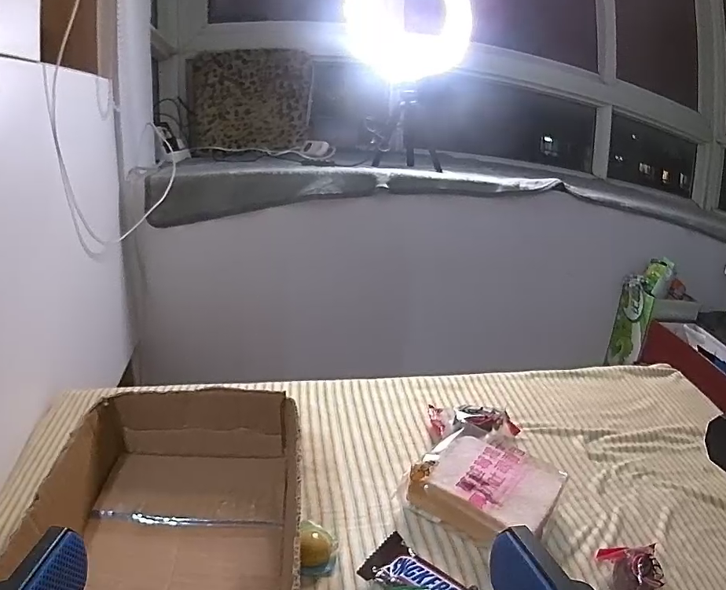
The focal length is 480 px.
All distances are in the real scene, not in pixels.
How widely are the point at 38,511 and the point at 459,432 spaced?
31.5 cm

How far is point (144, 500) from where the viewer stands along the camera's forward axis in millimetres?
313

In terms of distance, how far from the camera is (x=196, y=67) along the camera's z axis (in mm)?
1324

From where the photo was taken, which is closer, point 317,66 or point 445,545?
point 445,545

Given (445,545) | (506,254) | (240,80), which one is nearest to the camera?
(445,545)

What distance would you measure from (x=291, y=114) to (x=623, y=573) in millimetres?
1432

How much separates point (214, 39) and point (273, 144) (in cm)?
40.6

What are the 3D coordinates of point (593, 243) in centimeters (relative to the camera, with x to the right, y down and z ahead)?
(52.0, -13.4, 100.5)

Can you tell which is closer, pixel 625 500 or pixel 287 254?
pixel 625 500

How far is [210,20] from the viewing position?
52.18 inches

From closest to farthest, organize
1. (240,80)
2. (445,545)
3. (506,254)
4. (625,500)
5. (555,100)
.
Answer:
(445,545) → (625,500) → (506,254) → (240,80) → (555,100)

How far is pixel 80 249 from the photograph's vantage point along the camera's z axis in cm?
58.7

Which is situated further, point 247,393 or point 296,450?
point 247,393

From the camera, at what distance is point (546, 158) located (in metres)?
1.720

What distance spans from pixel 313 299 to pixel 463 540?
0.653 meters

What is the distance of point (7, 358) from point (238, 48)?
51.03 inches

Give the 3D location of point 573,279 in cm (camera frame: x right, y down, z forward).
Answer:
(47.7, -5.3, 102.4)

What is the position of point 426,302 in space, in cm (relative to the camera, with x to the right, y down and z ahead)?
(12.7, 1.4, 96.8)

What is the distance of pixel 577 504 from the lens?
35.2 cm

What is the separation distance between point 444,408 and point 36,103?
0.561 metres

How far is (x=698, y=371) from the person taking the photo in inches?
32.19

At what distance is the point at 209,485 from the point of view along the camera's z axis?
0.341 metres

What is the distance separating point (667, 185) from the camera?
1.855 meters
